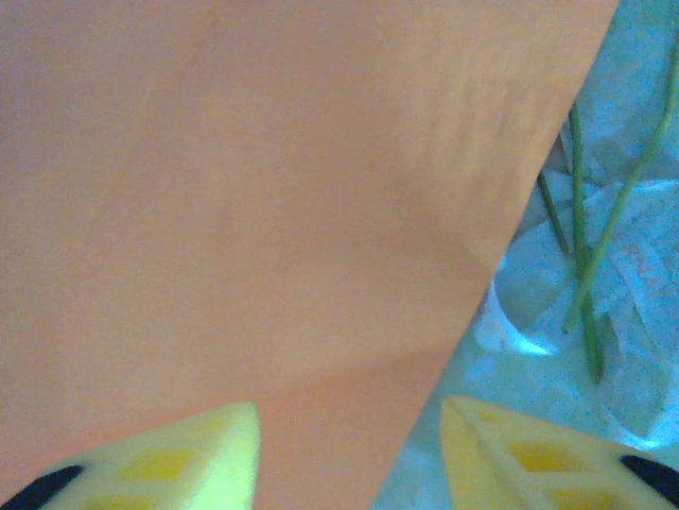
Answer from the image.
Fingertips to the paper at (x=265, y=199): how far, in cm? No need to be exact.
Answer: 22 centimeters
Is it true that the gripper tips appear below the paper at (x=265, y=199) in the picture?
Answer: yes
